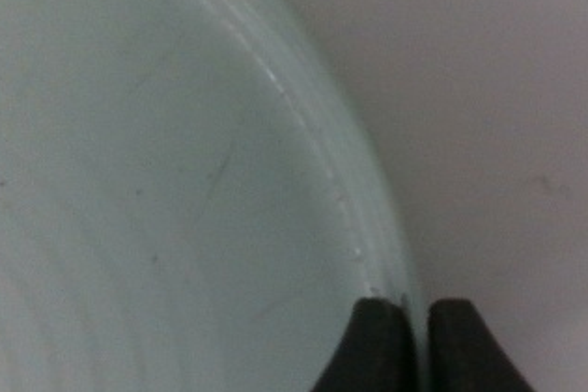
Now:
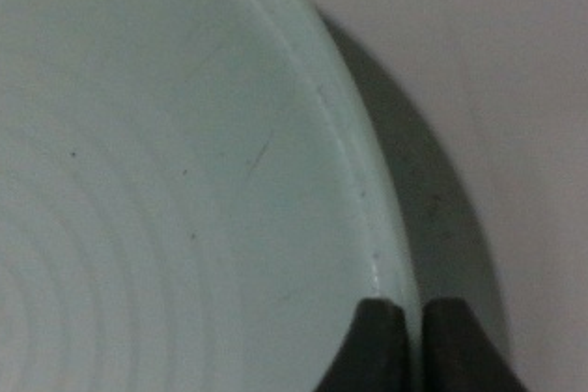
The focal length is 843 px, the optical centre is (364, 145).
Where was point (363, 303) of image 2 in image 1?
on the gripper
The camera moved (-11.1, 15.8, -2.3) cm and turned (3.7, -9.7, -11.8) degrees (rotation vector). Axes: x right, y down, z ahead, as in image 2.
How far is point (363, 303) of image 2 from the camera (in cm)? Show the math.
In image 1: it moves with the camera, so can't triangulate
Depth ≈ 11.8 cm
